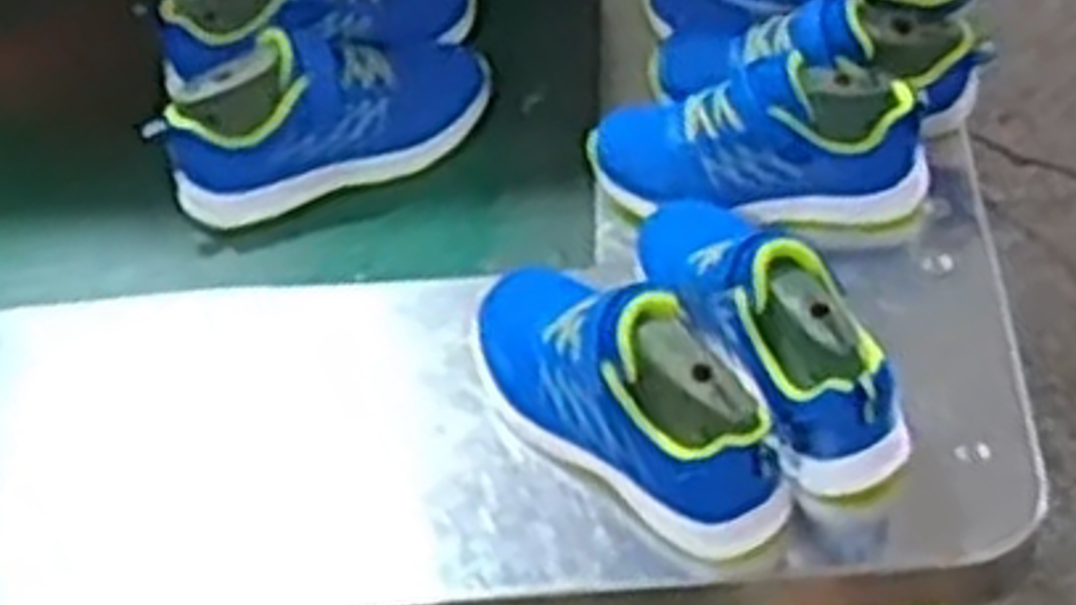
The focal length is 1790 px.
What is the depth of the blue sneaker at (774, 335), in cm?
102.7
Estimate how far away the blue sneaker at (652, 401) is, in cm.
98.2
